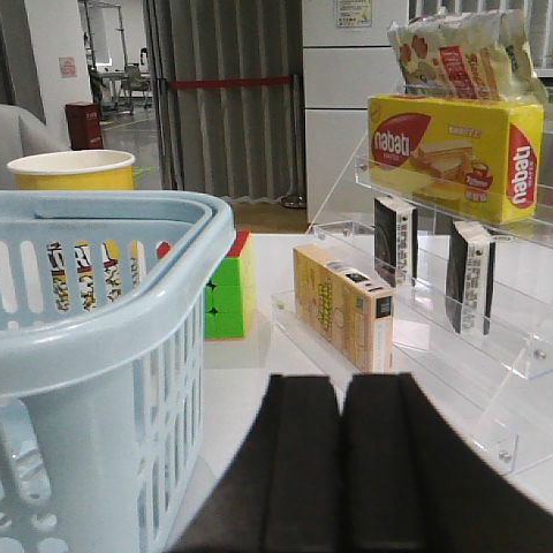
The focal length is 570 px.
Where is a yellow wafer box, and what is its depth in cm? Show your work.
Position in the image: (466, 156)
Endpoints: (450, 208), (456, 99)
Apparent size = √((456 - 450)² + (208 - 99)²) = 109 px
Real size ≈ 9.2 cm
Distance = focal length × real size / apparent size = 570 × 9.2 / 109 = 48.1 cm
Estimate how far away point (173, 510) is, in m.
0.339
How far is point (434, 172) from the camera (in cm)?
51.0
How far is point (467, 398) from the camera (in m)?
0.484
